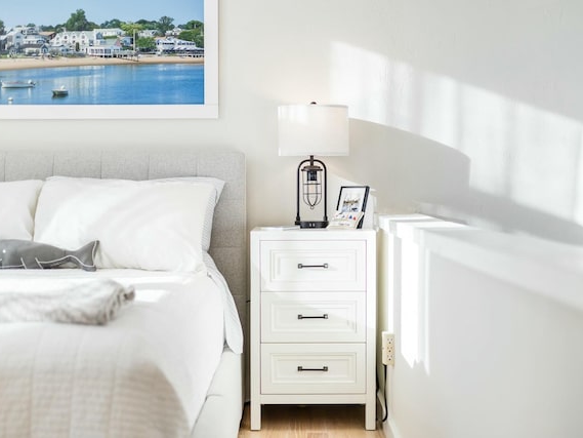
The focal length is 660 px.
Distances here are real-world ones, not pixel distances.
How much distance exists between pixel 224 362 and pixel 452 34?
72.6 inches

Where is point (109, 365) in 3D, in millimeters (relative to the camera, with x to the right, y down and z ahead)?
(-393, 316, 1433)

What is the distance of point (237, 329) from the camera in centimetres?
267

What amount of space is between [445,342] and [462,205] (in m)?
1.53

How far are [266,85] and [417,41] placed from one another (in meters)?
0.74

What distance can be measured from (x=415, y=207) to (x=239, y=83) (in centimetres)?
102

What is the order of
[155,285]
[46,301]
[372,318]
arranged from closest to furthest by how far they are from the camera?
1. [46,301]
2. [155,285]
3. [372,318]

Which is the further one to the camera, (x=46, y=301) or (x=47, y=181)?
(x=47, y=181)

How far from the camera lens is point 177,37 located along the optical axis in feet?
10.4

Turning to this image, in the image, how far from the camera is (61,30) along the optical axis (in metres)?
3.20

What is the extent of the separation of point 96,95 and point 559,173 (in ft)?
7.34

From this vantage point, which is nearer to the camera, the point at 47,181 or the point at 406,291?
the point at 406,291

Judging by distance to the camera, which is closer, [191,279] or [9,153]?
[191,279]

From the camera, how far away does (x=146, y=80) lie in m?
3.19

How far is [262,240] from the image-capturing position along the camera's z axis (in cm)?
278

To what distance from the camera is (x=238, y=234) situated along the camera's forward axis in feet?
9.97

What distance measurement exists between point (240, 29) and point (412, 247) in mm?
1514

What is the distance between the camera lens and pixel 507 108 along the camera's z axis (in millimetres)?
3130

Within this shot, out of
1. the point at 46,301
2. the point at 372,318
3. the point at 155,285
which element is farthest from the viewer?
the point at 372,318

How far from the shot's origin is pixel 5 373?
1415mm

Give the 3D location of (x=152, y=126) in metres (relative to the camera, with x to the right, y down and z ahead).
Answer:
(-0.66, -0.44, 3.17)

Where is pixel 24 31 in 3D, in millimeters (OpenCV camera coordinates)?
(-1288, -903, 3204)

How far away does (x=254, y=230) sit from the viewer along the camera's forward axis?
2851 mm
